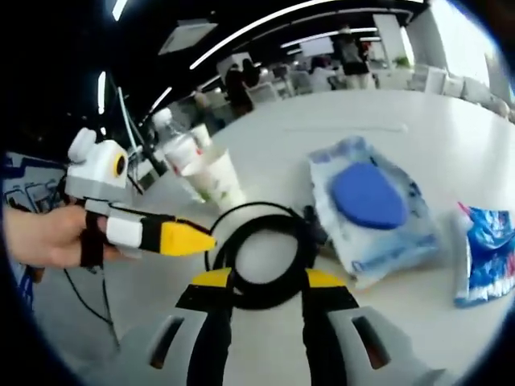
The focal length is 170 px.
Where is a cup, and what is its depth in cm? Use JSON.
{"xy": [212, 173], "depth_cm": 19.7}
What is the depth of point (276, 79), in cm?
281.4
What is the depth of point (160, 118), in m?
0.206
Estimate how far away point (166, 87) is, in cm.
323.5
